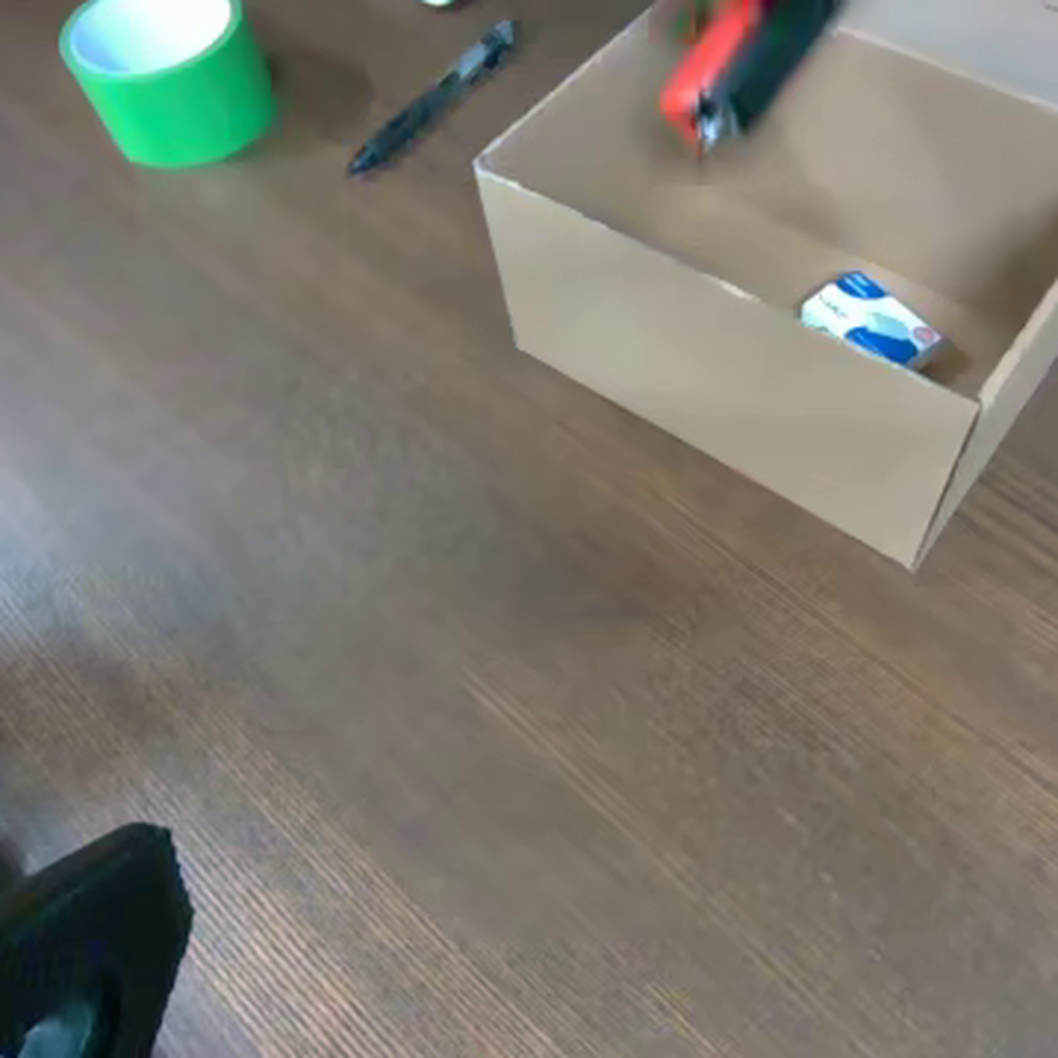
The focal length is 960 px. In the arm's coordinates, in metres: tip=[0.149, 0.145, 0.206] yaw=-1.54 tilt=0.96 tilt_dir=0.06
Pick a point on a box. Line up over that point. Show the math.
Box: pixel (947, 163)
Going straight down, the gripper lands at: (671, 1016)
Offset right in the image ≈ 0.112 m
Offset up in the image ≈ 0.294 m
Image right, in the arm's axes = (cos(yaw), sin(yaw)) = (cos(-1.54), sin(-1.54)) = (0.031, -1.000)
Image up, in the arm's axes = (-sin(yaw), cos(yaw)) = (1.000, 0.031)
Move = offset right × image right + offset up × image up = 0.112 × (0.031, -1.000) + 0.294 × (1.000, 0.031) = (0.297, -0.103) m
New position = tip + move = (0.149, 0.145) + (0.297, -0.103) = (0.446, 0.042) m
Length of the move = √(0.297² + (-0.103)²) = 0.314 m
Lined up before the move (within 0.02 m)? 0.314 ≥ 0.02, so no
